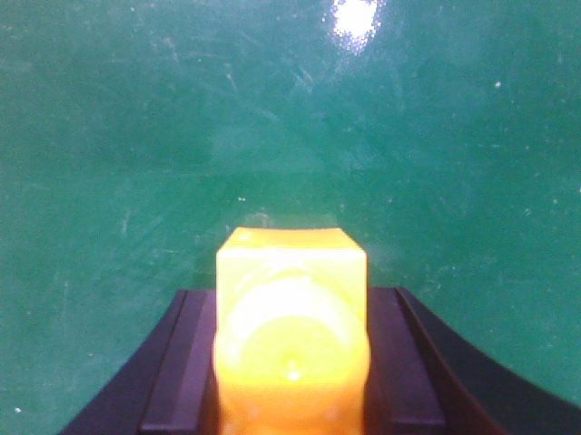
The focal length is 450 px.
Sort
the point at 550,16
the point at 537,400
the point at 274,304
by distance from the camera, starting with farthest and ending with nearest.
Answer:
the point at 550,16
the point at 274,304
the point at 537,400

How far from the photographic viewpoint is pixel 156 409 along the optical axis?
0.075m

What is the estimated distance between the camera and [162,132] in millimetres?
161

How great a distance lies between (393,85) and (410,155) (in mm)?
26

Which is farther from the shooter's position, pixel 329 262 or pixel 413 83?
pixel 413 83

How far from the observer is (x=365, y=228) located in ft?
0.540

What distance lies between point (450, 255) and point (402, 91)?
0.062m

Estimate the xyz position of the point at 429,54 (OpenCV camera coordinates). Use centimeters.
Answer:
(4.9, -5.2, 15.8)

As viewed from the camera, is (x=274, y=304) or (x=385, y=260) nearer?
(x=274, y=304)

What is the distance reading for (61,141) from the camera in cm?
16.1

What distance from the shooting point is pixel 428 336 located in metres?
0.090

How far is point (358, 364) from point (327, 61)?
0.110m

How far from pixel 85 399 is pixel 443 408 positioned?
0.468 ft

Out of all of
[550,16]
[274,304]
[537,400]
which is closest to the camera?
[537,400]

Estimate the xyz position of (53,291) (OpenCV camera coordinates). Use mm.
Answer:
(-86, 32, 165)

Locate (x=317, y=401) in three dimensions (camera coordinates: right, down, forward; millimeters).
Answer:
(5, 38, 87)

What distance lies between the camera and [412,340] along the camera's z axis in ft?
0.311

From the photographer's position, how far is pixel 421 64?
159 mm

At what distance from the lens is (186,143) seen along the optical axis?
16.1 cm

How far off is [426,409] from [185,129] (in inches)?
4.72

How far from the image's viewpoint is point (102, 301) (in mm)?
165

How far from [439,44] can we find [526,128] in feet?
0.140

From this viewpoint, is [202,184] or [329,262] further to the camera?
[202,184]
